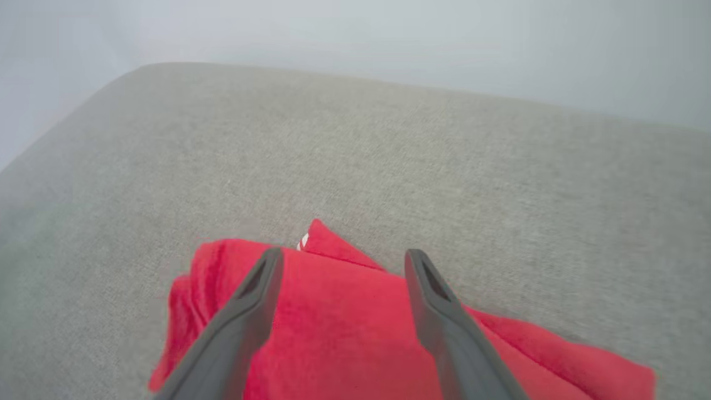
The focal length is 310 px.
* **camera depth of the point at column 419, row 49:** 19.1 inches
* **the point at column 370, row 232-to-point at column 120, row 207 depth gap:** 2.2 inches
* **camera range to the point at column 379, row 59:** 20.8 inches
* **the point at column 630, row 231 camera range:** 7.6 inches
* **3D dist the point at column 630, row 231 to the point at column 370, row 232:** 6.3 inches
* **depth to the point at column 218, row 12:** 23.3 inches
* **the point at column 676, row 369 range from camera:** 5.8 inches
